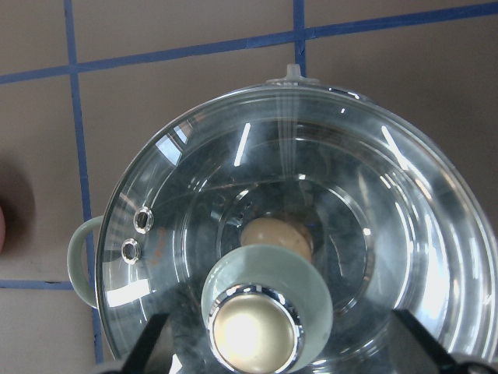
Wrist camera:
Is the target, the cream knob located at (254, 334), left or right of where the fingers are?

left

